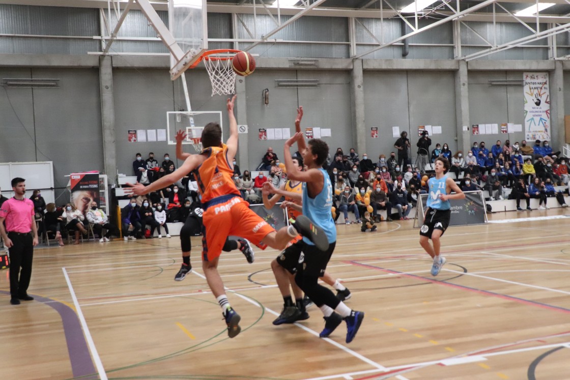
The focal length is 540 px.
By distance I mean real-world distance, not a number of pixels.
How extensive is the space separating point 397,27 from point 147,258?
18268 millimetres

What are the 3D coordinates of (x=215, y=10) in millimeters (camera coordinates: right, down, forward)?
(-2761, -7121, 21453)

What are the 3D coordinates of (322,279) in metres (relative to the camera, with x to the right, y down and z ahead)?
(0.42, 0.98, 5.92)

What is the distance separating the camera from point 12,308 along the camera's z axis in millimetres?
6996

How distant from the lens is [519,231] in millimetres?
14180

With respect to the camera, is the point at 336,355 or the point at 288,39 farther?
the point at 288,39

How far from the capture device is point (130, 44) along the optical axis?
2192cm

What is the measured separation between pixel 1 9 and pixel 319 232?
2055 cm

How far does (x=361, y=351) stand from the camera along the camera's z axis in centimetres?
443

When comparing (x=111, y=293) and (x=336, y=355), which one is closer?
(x=336, y=355)

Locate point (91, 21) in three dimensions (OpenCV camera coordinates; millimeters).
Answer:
(-7671, -6691, 21438)

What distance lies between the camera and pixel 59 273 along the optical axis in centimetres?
1013

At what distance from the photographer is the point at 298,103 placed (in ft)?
80.2

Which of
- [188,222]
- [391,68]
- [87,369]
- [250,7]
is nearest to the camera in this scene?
[87,369]

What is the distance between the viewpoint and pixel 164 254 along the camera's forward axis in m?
12.6

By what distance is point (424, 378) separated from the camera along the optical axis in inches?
149

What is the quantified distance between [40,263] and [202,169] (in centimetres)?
861

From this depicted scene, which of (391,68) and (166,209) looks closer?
(166,209)

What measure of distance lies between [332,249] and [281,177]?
15387mm

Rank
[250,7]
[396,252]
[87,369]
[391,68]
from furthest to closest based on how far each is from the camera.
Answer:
[391,68]
[250,7]
[396,252]
[87,369]

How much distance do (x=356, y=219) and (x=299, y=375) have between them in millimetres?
16213

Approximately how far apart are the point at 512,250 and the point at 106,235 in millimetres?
12434

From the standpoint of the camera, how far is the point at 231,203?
491cm
